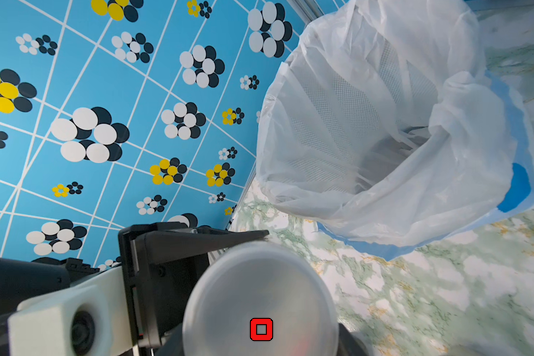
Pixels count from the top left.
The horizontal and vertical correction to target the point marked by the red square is 2 mm to the right and 11 mm up.
